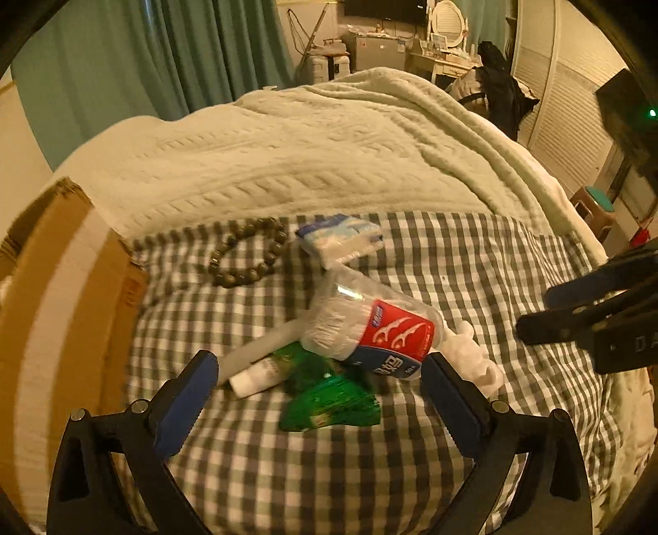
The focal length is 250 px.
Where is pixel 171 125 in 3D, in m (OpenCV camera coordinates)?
(-0.348, -0.347, 0.419)

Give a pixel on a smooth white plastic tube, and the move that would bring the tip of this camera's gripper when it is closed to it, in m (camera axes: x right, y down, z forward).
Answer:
[258,370], offset (-0.051, 0.038, 0.055)

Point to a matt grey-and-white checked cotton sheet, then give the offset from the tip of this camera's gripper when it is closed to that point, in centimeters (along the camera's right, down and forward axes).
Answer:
(472, 263), offset (15.6, -5.0, 10.3)

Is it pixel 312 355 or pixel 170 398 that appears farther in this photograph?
pixel 312 355

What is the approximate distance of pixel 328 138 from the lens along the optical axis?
1.108ft

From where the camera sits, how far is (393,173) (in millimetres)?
284

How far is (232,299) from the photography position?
22.1cm

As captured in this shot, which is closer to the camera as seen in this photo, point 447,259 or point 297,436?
point 297,436

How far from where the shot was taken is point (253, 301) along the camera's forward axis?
0.221 meters

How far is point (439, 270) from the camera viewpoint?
0.773 feet

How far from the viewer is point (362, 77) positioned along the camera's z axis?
0.454 m

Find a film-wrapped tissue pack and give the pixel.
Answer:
(341,238)

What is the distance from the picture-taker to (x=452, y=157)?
311 millimetres

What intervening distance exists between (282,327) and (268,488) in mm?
128

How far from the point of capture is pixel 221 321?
20.9 cm

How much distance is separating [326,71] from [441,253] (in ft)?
5.220

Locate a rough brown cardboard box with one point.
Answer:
(54, 296)

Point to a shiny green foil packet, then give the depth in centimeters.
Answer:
(329,395), 16.2 centimeters

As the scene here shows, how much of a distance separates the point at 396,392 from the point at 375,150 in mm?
301

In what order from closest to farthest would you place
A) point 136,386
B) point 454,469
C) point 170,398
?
point 170,398
point 454,469
point 136,386

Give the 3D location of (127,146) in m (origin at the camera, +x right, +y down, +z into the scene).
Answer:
(-0.441, -0.294, 0.377)

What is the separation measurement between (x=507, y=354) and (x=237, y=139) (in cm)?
46.9
